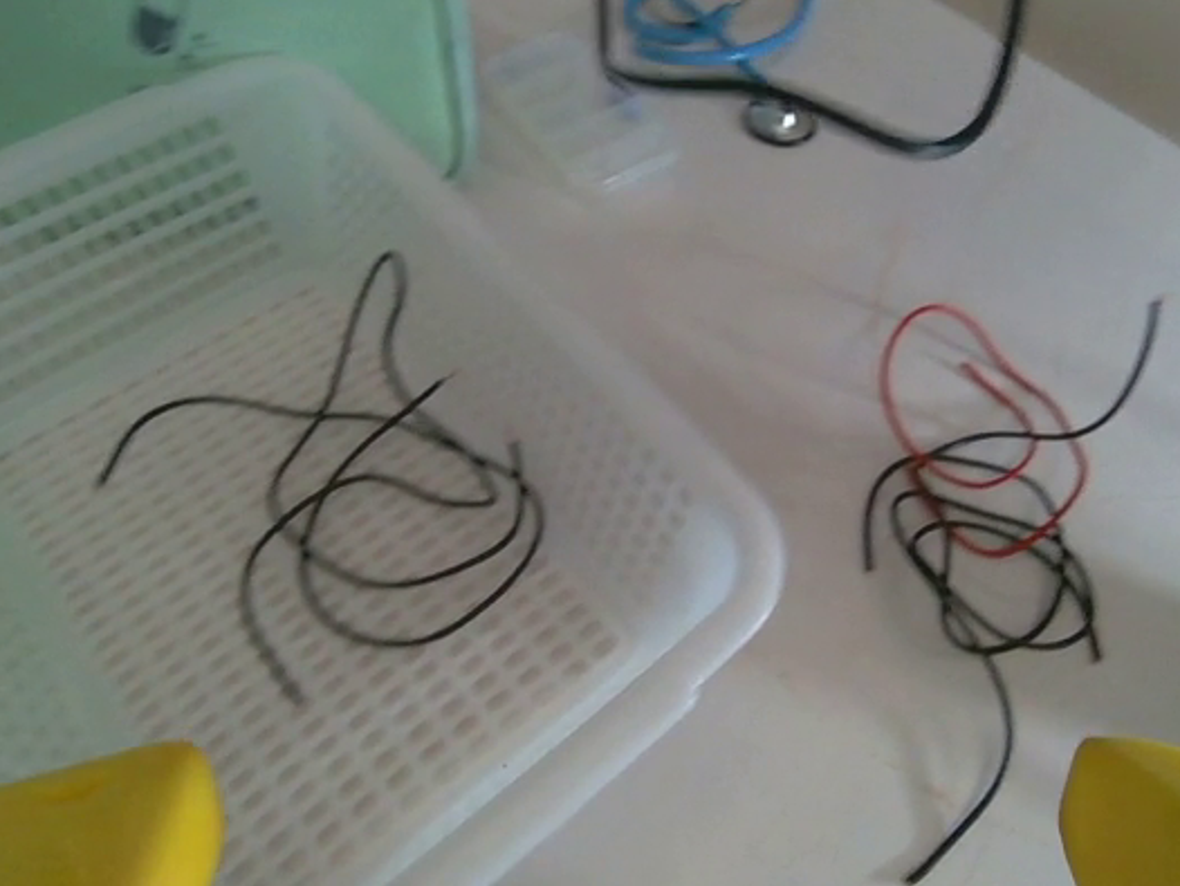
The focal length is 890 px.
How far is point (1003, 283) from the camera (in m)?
0.488
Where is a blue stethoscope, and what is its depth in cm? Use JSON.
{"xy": [696, 43], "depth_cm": 57.5}
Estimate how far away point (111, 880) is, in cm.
7.7
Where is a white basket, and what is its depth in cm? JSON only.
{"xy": [167, 247], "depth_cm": 41.7}
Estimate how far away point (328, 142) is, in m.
0.400
